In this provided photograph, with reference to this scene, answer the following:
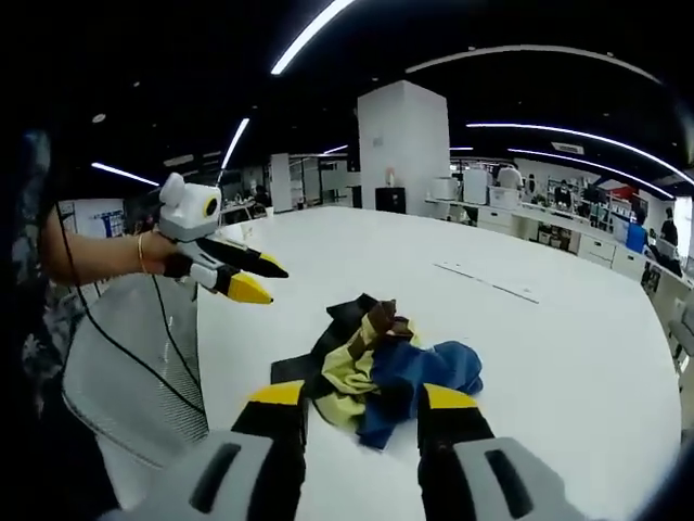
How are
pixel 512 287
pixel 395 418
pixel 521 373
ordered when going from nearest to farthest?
1. pixel 395 418
2. pixel 521 373
3. pixel 512 287

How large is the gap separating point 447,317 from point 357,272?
25.8 centimetres

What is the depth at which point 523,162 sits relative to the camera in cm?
454.3

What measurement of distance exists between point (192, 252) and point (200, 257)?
0.048 feet

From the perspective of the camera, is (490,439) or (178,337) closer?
(490,439)

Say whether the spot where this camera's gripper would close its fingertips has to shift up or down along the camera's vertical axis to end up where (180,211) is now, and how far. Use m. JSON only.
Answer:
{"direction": "up", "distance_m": 0.135}

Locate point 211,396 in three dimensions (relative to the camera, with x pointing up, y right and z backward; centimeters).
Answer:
(-14.7, -18.6, -21.7)

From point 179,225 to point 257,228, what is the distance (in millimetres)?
1136

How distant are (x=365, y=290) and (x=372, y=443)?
1.054ft

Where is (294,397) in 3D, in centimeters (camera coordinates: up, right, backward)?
(-5.2, -2.9, -8.9)

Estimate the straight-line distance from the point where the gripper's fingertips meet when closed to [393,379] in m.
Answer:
0.073

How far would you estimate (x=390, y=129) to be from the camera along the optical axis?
2.513 metres

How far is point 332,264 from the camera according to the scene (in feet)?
2.026

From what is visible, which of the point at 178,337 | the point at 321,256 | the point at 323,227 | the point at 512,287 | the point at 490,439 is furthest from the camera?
the point at 323,227

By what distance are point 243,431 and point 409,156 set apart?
2958 millimetres

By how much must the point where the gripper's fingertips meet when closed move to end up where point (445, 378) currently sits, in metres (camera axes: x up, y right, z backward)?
(-0.036, 0.068, -0.061)

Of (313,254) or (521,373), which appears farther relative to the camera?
(313,254)

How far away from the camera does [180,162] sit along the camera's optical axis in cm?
381.9

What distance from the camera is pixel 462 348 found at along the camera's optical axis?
0.701 feet

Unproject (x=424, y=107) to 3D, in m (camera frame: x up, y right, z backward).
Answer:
(2.327, 0.878, -2.366)

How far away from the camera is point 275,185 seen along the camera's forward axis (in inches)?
214.69

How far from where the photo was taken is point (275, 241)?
2.938ft

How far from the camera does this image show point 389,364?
0.207 meters

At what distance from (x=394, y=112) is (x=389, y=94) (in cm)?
29.7

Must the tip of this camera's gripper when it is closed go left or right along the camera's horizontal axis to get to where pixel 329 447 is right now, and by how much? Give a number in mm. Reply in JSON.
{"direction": "left", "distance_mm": 40}

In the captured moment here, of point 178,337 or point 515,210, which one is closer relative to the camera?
point 178,337

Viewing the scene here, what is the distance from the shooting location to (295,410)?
0.080 meters
